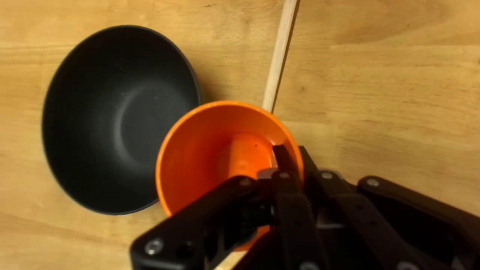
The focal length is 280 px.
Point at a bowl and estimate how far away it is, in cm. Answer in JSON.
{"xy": [94, 112], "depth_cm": 30.2}
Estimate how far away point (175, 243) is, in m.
0.086
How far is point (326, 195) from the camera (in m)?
0.113
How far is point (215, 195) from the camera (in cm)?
11.1
